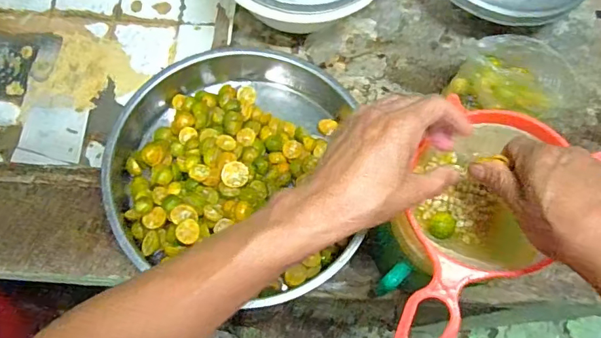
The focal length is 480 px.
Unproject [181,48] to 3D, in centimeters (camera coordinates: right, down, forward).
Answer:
(-19.9, -20.1, 80.4)

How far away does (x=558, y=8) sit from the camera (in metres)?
0.628

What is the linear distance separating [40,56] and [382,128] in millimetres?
669

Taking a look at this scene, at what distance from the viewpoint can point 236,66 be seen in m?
0.662

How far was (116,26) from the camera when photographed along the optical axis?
813mm

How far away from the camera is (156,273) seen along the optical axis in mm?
332

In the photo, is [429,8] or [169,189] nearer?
[169,189]

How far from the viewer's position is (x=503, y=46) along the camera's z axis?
614 millimetres

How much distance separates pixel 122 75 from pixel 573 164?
0.670 meters

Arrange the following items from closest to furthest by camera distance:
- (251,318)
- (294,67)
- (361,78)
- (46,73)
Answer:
1. (294,67)
2. (361,78)
3. (46,73)
4. (251,318)

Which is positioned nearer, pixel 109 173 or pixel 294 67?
pixel 109 173

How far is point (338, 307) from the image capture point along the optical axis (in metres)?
1.299

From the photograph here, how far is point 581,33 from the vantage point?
28.21 inches

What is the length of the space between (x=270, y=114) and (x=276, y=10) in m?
0.132

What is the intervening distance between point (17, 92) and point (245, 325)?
2.637 ft

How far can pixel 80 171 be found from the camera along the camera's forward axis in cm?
61.8

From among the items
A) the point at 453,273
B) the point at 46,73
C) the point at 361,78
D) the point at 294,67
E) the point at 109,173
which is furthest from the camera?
the point at 46,73

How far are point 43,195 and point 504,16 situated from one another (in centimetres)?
63.2

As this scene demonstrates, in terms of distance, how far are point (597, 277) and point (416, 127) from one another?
14.9 cm

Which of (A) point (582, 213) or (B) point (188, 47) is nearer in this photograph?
(A) point (582, 213)

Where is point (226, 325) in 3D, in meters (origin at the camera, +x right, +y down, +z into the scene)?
(-0.196, 0.413, 1.264)

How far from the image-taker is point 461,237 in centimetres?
45.0

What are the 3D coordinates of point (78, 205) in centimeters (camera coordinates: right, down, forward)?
(-27.7, 4.5, 59.8)
